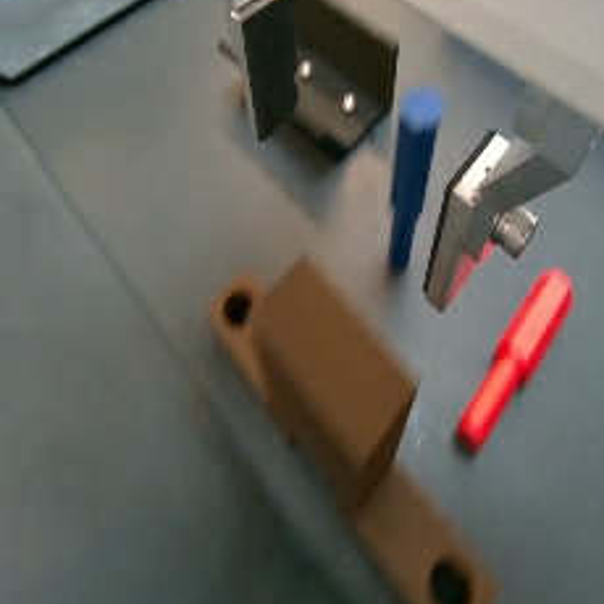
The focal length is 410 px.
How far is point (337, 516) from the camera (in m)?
0.22
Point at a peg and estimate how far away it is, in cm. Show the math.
Pixel: (413, 172)
Edge pixels: (392, 178), (425, 184)
Size in the image = √((425 - 392)² + (184 - 178)²) = 34 px
Actual size ≈ 1.8 cm
Depth = focal length · actual size / size in the image = 410 · 1.8 / 34 = 21.7 cm
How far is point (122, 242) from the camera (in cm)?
29.6
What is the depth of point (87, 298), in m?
0.24
